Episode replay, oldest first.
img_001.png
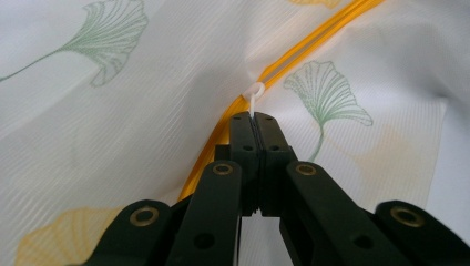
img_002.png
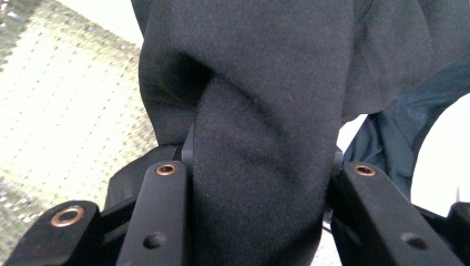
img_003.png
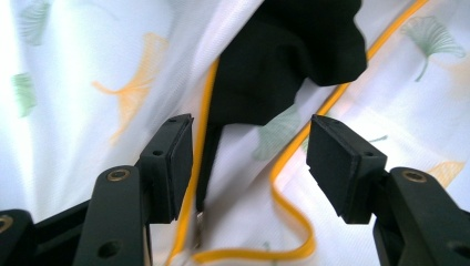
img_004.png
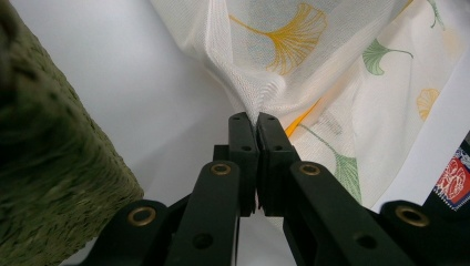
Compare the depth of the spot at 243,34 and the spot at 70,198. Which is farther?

spot at 243,34

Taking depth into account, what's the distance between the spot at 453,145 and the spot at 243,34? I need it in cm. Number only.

21.3

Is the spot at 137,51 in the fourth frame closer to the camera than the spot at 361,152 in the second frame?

Yes.

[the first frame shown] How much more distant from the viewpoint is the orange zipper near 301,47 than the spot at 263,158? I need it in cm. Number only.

6.1

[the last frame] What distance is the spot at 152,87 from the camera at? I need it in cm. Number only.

15.0

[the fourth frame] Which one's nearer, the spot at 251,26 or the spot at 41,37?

spot at 41,37

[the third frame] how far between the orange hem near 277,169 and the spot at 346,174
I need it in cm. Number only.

8.3

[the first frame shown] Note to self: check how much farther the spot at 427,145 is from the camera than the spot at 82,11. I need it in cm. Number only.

2.5

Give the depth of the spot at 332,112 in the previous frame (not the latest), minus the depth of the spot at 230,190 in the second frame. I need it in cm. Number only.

10.2

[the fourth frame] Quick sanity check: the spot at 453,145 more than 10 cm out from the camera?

Yes.

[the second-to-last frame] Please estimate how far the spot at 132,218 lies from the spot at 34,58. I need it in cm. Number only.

19.0

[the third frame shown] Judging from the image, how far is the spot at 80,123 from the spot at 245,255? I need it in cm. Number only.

13.6

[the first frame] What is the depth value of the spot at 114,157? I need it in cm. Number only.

10.5

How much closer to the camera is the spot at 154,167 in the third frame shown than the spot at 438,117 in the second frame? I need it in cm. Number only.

28.5

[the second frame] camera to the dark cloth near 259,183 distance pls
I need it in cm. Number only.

7.2

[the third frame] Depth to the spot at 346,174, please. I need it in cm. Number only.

7.6

